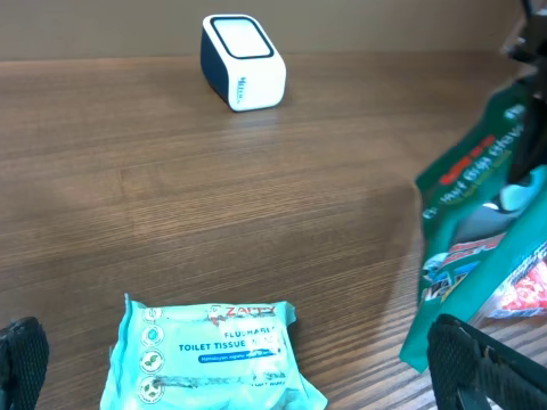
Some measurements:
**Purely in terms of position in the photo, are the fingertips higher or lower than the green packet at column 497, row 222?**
Lower.

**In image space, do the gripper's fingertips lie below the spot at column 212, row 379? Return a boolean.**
False.

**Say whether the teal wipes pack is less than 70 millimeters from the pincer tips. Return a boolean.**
False

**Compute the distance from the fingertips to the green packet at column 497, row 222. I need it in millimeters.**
248 millimeters.

